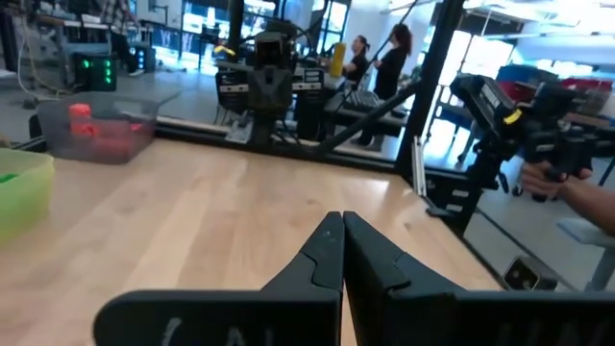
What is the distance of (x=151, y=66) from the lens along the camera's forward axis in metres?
4.720

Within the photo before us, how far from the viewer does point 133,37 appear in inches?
176.31

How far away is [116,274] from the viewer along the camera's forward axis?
12.47 inches

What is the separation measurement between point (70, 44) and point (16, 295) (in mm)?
5052

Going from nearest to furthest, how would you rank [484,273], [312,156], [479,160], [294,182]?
[484,273]
[294,182]
[312,156]
[479,160]

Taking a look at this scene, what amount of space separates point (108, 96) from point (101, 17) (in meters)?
4.700

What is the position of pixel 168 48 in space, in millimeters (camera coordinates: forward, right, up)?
(4698, -2151, 1937)

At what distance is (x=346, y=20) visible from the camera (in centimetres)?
370.0

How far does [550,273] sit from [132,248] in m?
0.516

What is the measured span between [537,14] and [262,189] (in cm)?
496.0

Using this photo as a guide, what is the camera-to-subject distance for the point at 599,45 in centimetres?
341.4

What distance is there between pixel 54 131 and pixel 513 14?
512.2cm

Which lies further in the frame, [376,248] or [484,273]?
[484,273]

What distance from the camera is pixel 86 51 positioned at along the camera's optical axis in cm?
412.9

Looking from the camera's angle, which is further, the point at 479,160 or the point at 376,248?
the point at 479,160

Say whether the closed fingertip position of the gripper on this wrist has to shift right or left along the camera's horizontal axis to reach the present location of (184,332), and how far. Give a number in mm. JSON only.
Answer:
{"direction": "left", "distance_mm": 25}

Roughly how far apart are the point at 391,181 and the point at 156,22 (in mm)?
5018

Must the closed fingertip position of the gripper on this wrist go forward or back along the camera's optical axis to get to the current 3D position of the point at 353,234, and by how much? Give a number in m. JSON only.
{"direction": "back", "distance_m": 0.023}

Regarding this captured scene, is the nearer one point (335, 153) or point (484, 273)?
point (484, 273)

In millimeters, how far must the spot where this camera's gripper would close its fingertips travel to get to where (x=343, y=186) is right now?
553

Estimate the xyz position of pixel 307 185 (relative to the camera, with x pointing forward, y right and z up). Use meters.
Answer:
(0.626, -0.006, -0.018)

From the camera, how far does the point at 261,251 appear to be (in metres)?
0.400

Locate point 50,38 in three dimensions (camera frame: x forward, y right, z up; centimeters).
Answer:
(387.0, -326.2, 172.2)

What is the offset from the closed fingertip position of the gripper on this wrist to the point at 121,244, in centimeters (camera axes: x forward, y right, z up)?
(25.0, -23.0, -6.1)

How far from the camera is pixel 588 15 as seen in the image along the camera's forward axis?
3.639 m

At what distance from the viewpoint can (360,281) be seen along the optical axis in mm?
75

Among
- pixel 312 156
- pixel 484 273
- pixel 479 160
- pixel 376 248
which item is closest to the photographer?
pixel 376 248
